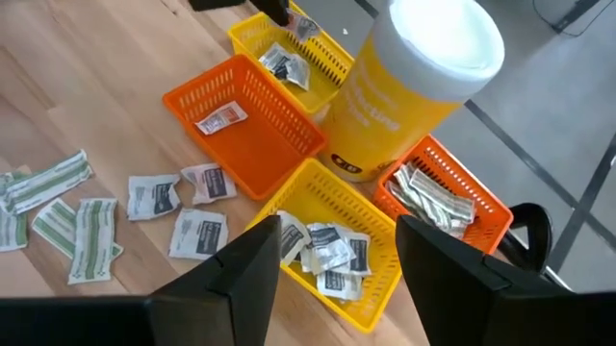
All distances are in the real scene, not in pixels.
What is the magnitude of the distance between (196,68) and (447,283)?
0.425 meters

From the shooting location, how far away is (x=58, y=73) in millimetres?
363

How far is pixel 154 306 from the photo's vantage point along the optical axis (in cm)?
3.5

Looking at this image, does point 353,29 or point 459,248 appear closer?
point 459,248

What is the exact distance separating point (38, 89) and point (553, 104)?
100.35 inches

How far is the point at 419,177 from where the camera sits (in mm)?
412

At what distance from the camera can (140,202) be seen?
0.333 m

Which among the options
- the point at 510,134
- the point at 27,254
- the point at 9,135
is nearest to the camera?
the point at 27,254

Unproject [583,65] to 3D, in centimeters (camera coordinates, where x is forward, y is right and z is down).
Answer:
(230.7, 201.9, -79.9)

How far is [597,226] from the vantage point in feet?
5.611

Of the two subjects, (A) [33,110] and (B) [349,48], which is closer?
(A) [33,110]

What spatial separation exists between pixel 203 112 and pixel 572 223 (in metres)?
2.023

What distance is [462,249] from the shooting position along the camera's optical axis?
0.076 meters

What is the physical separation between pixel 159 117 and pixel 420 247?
0.372 m

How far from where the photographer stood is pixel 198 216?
34.3 centimetres

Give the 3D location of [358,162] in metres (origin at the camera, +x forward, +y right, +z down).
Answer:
(0.363, 0.052, -0.011)

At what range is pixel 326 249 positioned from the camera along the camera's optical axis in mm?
334

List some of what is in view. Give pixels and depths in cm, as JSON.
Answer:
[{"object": "orange basket", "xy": [249, 125], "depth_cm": 40.1}, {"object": "white lid", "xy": [414, 78], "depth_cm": 23.4}]
